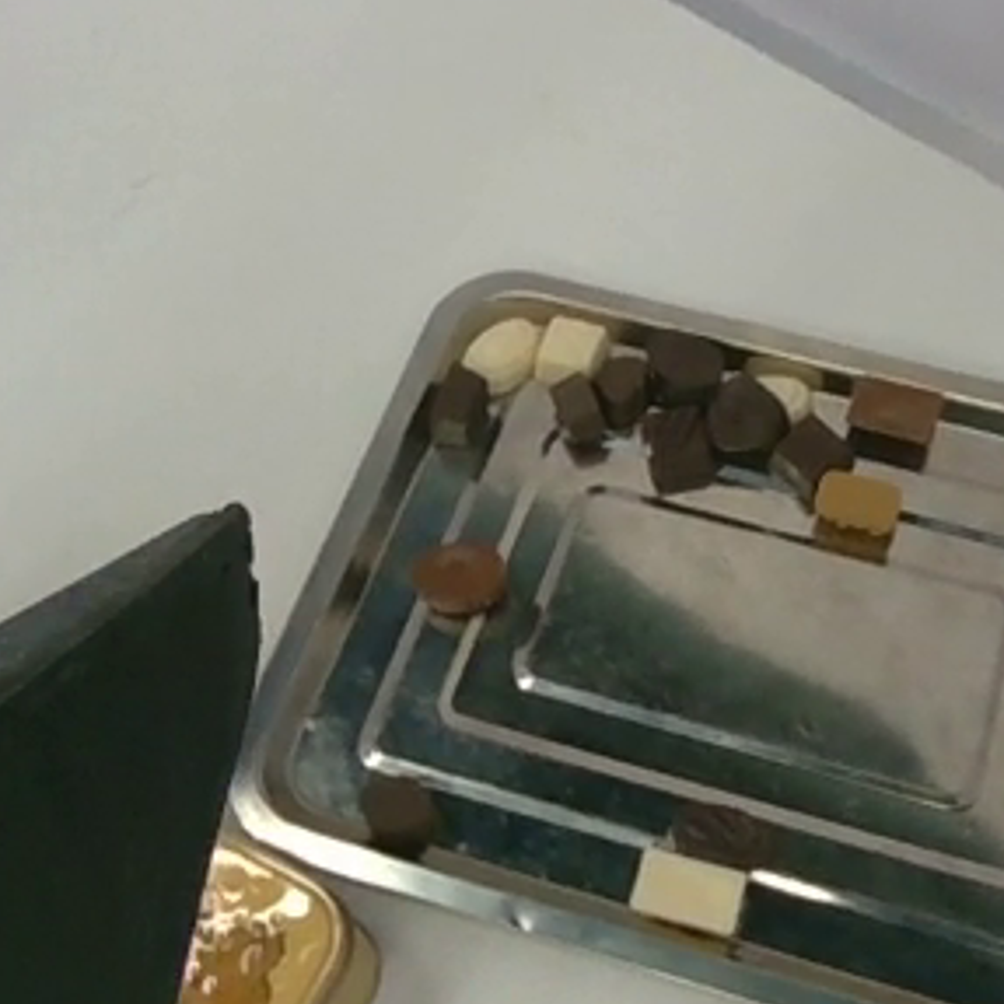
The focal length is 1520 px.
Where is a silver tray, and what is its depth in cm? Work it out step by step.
Location: (711, 662)
Edges: (695, 981), (879, 357)
Size in the image = √((879 - 695)² + (981 - 357)²) = 651 px
Physical size ≈ 25.4 cm
Depth = focal length × physical size / size in the image = 1520 × 25.4 / 651 = 59.3 cm
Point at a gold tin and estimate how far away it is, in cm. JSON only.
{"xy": [278, 977], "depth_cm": 45.6}
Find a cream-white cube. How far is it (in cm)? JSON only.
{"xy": [690, 890], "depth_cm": 51.1}
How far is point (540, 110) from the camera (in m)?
0.72
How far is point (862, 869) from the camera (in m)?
0.53
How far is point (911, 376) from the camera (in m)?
0.62
